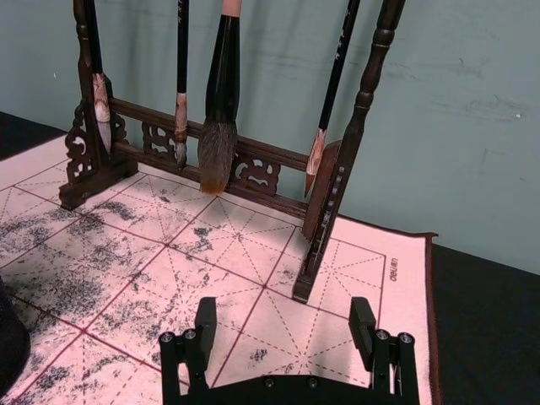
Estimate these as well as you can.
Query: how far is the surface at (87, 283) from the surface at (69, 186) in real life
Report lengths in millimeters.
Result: 115 mm
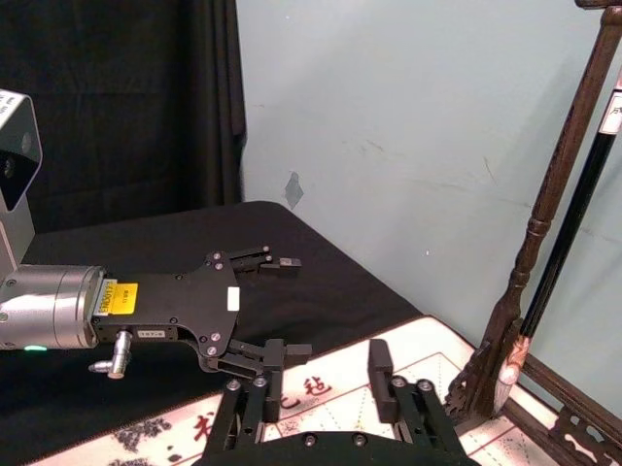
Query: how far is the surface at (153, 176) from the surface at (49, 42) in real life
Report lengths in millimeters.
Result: 336 mm
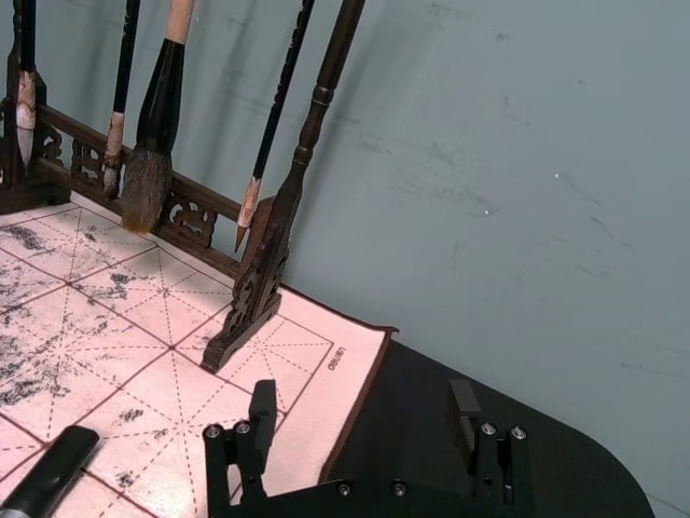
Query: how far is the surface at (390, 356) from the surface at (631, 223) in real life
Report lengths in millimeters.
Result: 231 mm
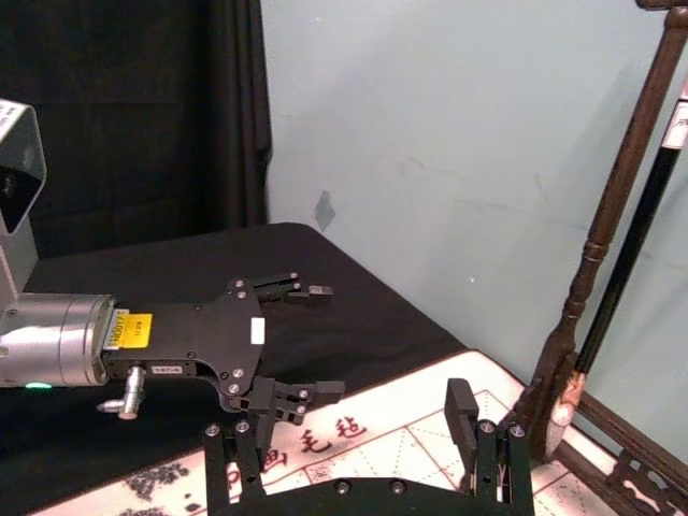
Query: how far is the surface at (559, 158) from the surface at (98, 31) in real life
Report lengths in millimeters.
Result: 821 mm
